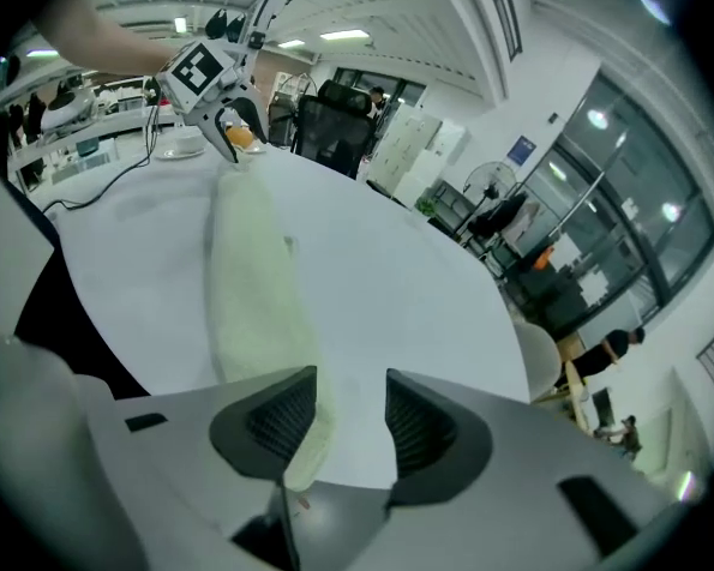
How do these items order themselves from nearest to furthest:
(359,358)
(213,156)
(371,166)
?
(359,358) < (213,156) < (371,166)

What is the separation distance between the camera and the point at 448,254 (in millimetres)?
501

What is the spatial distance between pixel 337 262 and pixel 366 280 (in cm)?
5.4

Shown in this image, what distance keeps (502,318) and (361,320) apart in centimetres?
44.8

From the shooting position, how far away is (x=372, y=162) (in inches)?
126.04

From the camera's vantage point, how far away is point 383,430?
0.16 m

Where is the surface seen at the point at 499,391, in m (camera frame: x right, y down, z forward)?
(0.265, 0.196, 0.259)

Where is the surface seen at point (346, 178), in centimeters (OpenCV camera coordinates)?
(-3.4, -35.9, 55.1)

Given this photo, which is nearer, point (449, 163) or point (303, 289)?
point (303, 289)

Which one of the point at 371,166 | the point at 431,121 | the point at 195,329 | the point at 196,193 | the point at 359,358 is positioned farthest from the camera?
the point at 371,166

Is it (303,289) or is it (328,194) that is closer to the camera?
(303,289)

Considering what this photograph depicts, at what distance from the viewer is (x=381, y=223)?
43.4 centimetres

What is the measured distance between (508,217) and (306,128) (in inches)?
117.01

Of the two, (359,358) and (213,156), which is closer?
(359,358)

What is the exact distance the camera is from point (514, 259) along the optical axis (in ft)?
8.45

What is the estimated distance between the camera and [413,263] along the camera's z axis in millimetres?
380

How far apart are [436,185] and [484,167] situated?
860mm

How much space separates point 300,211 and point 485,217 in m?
3.18

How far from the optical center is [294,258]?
0.822 ft

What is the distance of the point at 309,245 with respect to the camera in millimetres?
279

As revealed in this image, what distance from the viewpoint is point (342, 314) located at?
22.7cm

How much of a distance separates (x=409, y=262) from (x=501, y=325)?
1.011 ft

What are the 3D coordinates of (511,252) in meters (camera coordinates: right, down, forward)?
(2.672, -0.559, 2.573)
